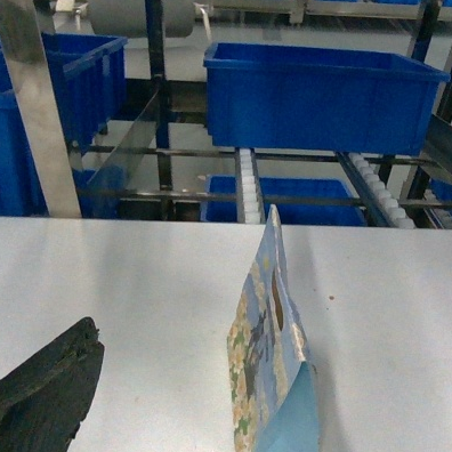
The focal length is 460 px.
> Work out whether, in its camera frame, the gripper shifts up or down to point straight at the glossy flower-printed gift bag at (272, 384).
down
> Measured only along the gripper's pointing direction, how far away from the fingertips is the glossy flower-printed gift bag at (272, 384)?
11.3 centimeters
